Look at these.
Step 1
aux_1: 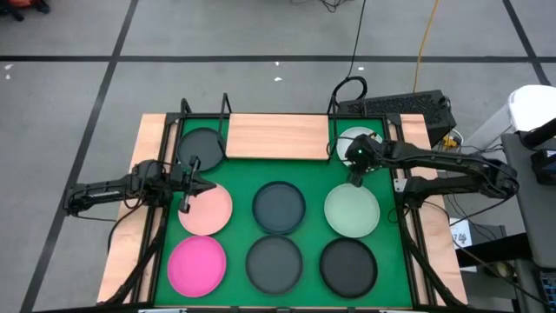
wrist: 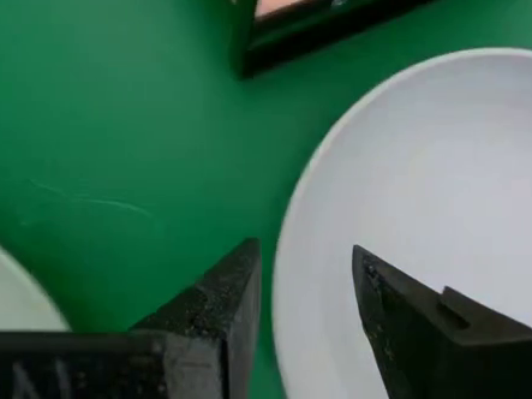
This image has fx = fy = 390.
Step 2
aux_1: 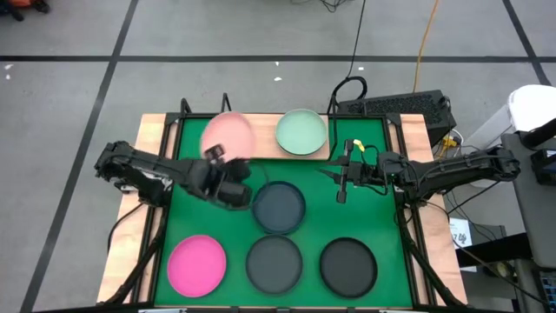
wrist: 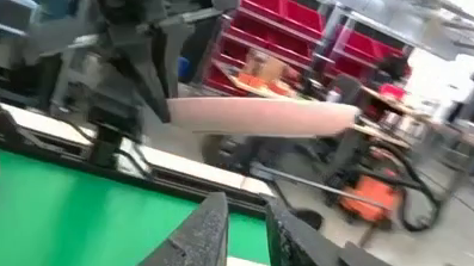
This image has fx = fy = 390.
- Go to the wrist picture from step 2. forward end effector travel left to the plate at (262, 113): 18.6 centimetres.
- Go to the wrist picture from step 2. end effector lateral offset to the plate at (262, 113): 3.3 centimetres right.
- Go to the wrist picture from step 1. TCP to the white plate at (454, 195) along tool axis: 6.5 centimetres.
